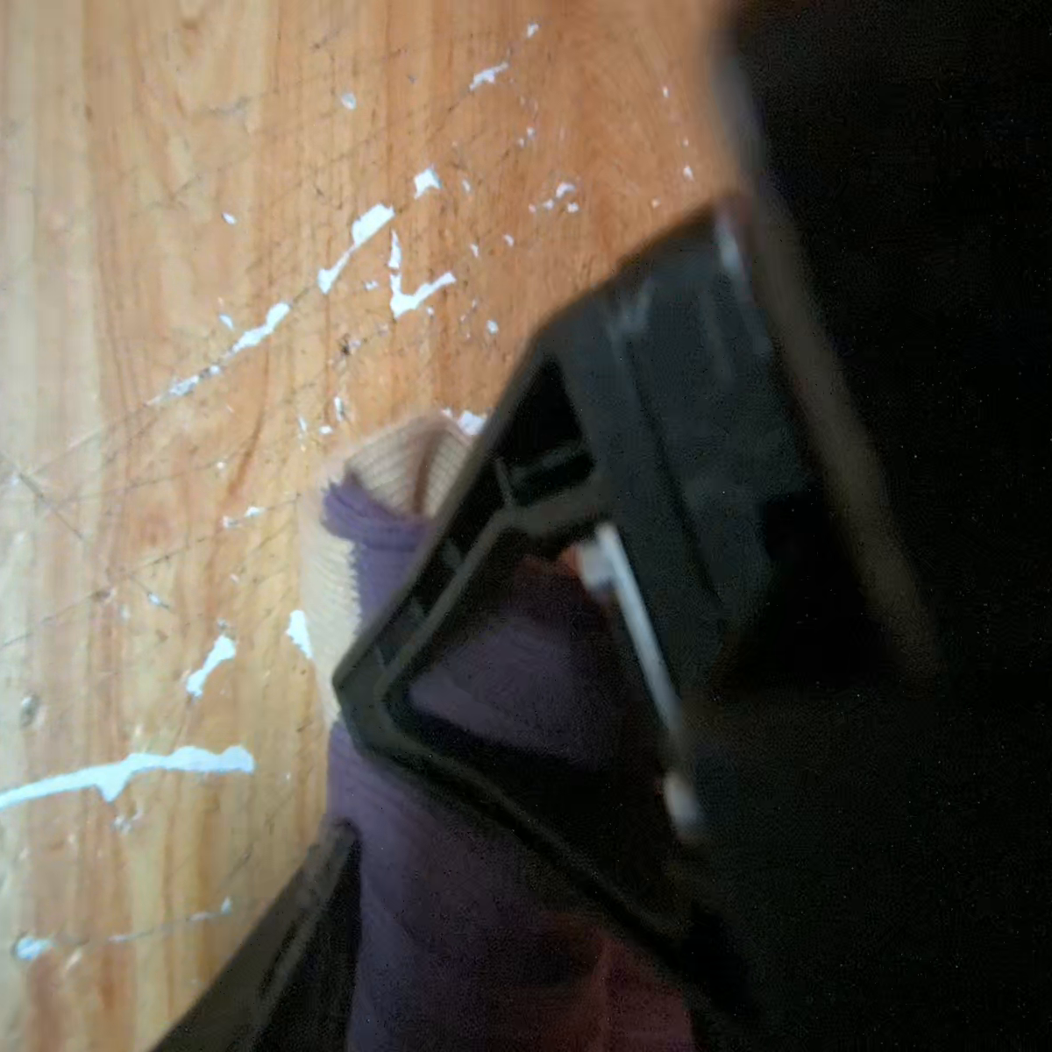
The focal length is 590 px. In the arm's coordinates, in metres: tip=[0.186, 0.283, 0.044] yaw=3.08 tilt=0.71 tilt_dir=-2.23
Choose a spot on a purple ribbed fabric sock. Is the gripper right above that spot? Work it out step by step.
Purple ribbed fabric sock: pixel (480, 995)
Where the gripper would land: (452, 786)
Offset right in the image ≈ -0.007 m, after correcting for the viewing angle (in raw pixels, the point is right of the landing spot)
Offset up in the image ≈ -0.017 m
Image right, in the arm's axes = (cos(yaw), sin(yaw)) = (cos(3.08), sin(3.08)) = (-0.998, 0.062)
Image up, in the arm's axes = (-sin(yaw), cos(yaw)) = (-0.062, -0.998)
Move = offset right * image right + offset up * image up = -0.007 * (-0.998, 0.062) + (-0.017) * (-0.062, -0.998) = (0.008, 0.017) m
New position = tip + move = (0.186, 0.283) + (0.008, 0.017) = (0.194, 0.300) m
Length of the move = sqrt(0.008^2 + 0.017^2) = 0.019 m
Lined up (within 0.02 m)? 0.019 < 0.02, so yes
